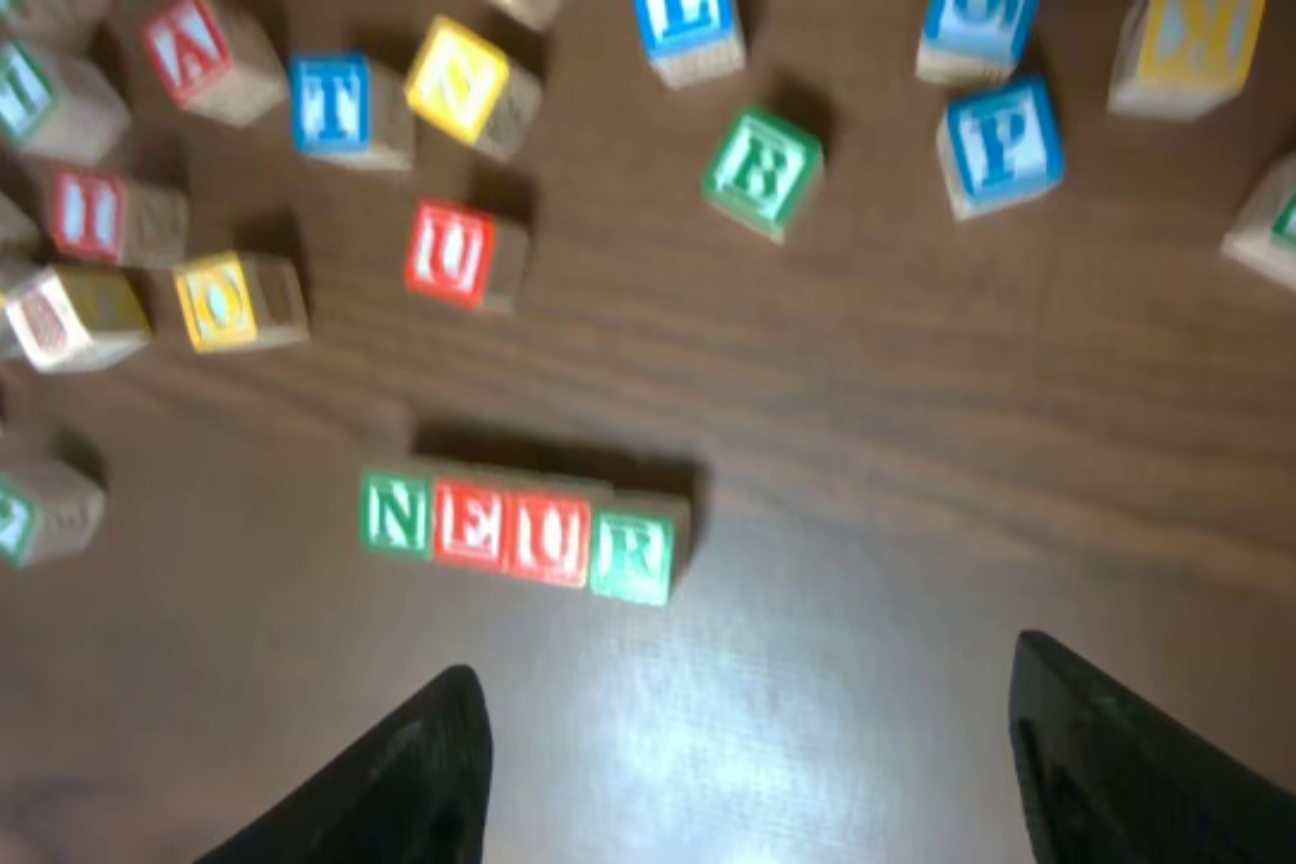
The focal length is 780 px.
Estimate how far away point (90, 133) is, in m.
0.313
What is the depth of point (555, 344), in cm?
30.2
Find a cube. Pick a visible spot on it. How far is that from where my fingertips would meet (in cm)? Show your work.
Where the fingertips would meet: at (722, 713), depth ≈ 9.5 cm
Cube: at (46, 94), depth ≈ 29.3 cm
Ahead = object depth - fingertip depth = 29.3 - 9.5 = 19.8 cm
Right of the fingertips ≈ -25.7 cm
Down from the fingertips ≈ -16.1 cm
Total distance = sqrt(ahead^2 + right^2 + down^2) = sqrt(19.8^2 + (-25.7)^2 + (-16.1)^2) = 36.2 cm
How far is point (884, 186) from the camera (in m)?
0.273
